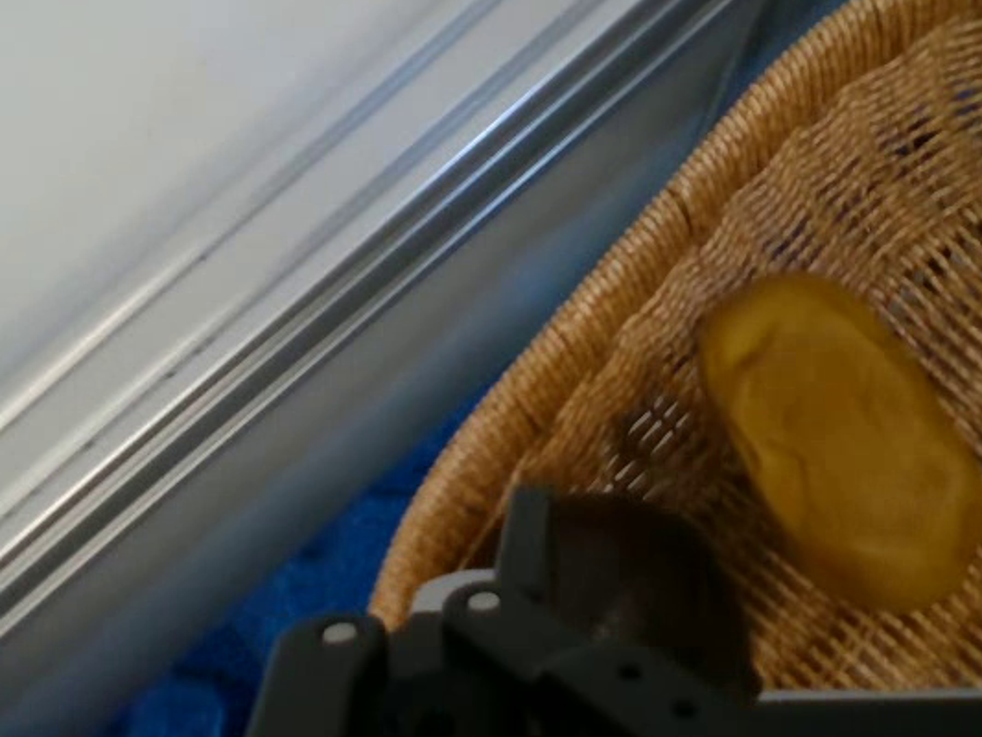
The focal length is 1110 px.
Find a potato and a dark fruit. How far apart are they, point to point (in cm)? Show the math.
Potato: at (839, 435), depth: about 27.0 cm
Dark fruit: at (645, 572), depth: about 26.2 cm
Difference across the image: about 5.7 cm
Depth difference = 27.0 - 26.2 = 0.8 cm
Distance = sqrt(difference across the image^2 + depth difference^2) = sqrt(5.7^2 + 0.8^2) = 5.8 cm
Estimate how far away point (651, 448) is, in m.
0.328
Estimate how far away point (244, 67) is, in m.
0.423
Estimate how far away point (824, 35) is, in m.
0.285
